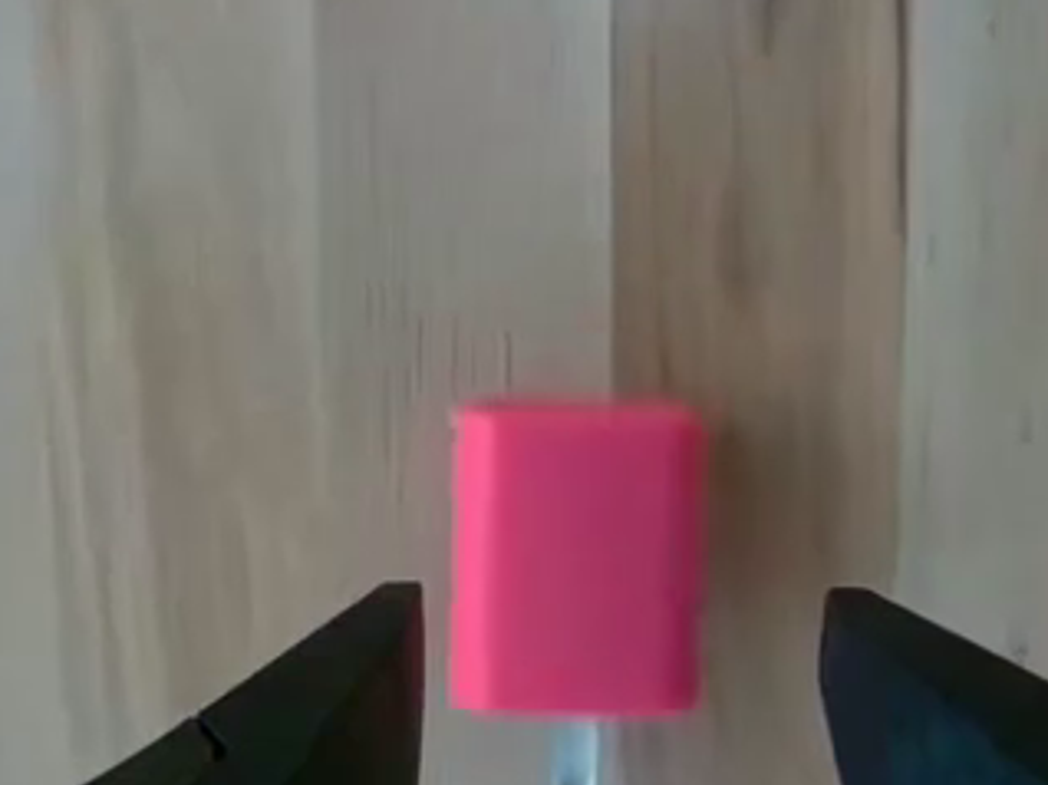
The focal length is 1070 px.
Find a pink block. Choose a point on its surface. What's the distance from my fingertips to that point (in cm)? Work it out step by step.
Where the fingertips would meet: pixel (623, 653), depth ~ 11.0 cm
Pink block: pixel (578, 555), depth ~ 13.2 cm
Forward = object depth - fingertip depth = 13.2 - 11.0 = 2.2 cm
Right of the fingertips ~ -0.3 cm
Down from the fingertips ~ -0.8 cm
Distance = sqrt(forward**2 + right**2 + down**2) = sqrt(2.2**2 + (-0.3)**2 + (-0.8)**2) = 2.4 cm
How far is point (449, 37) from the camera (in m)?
0.157
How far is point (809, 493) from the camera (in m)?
0.164
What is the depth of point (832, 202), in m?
0.159
